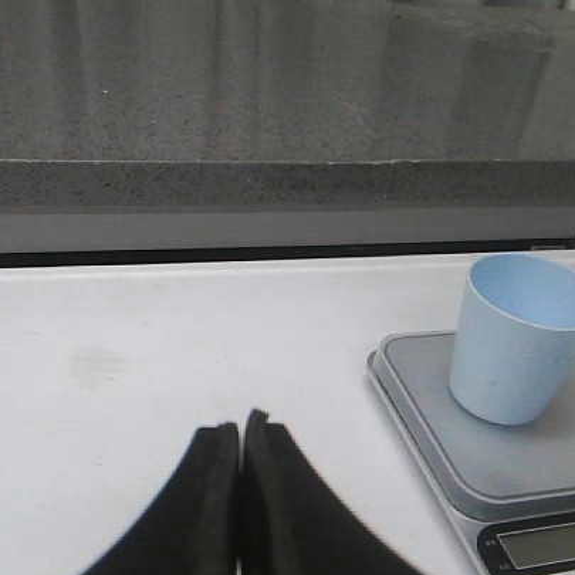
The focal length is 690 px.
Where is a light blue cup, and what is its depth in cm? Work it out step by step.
Pixel: (537, 290)
Opposite edges: (476, 415), (553, 261)
Size in the image = √((553 - 476)² + (415 - 261)²) = 172 px
True size ≈ 10.0 cm
Distance from the camera = focal length × true size / size in the image = 690 × 10.0 / 172 = 40.1 cm
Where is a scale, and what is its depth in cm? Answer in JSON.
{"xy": [568, 511], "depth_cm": 38.7}
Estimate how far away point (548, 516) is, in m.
0.383
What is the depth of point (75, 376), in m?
0.479
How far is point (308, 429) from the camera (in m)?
0.456
